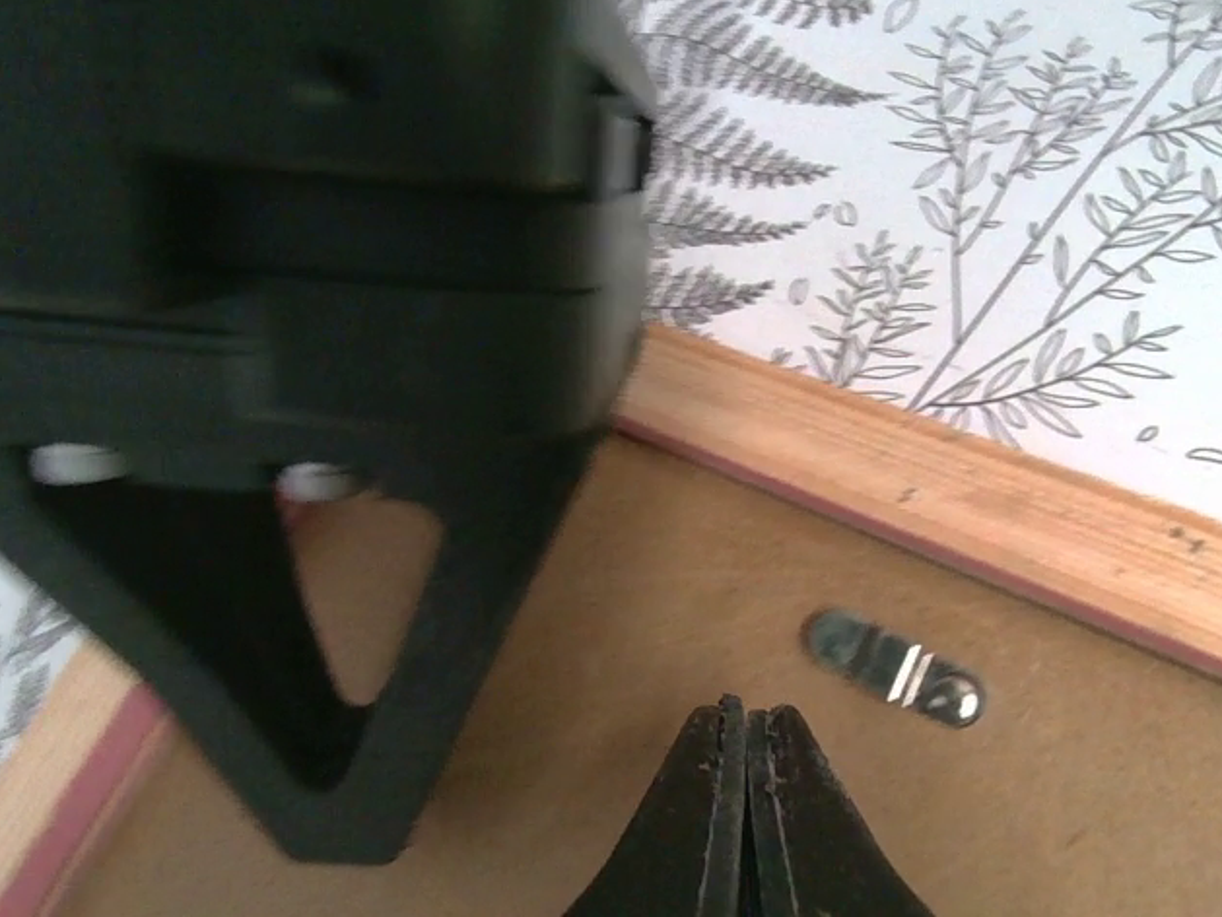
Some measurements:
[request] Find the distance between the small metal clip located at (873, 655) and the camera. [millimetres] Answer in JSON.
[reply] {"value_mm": 112}
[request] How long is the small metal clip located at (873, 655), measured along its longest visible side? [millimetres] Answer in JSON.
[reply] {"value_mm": 25}
